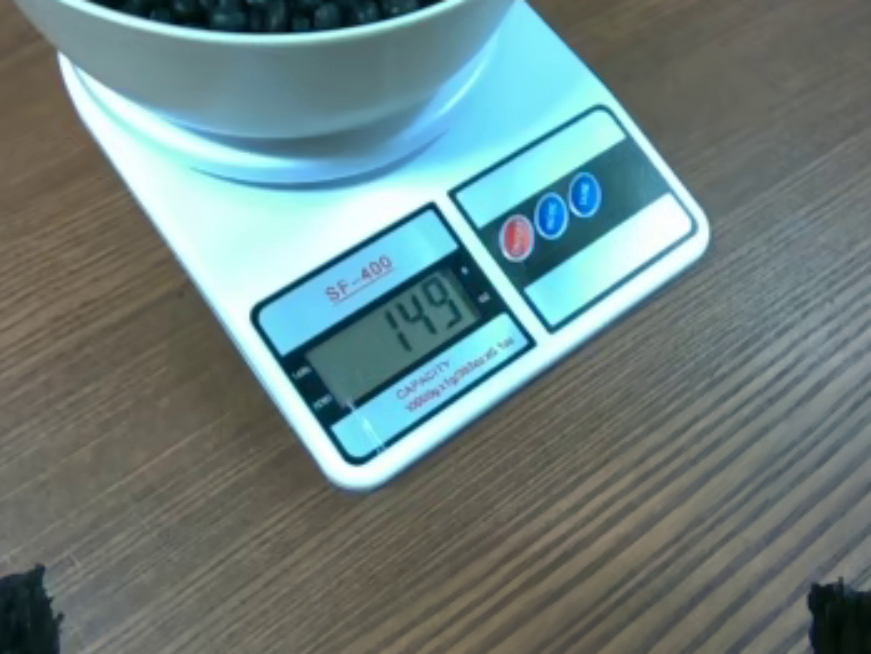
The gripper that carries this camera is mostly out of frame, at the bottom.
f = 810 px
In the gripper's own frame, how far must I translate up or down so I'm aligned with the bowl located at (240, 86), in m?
It's 0.043 metres up in the gripper's frame.
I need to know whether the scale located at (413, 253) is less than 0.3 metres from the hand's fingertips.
yes
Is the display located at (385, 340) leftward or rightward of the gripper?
Left for the display located at (385, 340).
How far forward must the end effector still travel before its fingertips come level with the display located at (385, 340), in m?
Approximately 0.144 metres.
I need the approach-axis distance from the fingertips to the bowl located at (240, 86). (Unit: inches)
Approx. 4.8 inches.
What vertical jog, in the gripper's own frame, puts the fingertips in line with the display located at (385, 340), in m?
The gripper should go 0.034 metres down.
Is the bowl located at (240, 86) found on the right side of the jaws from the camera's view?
no
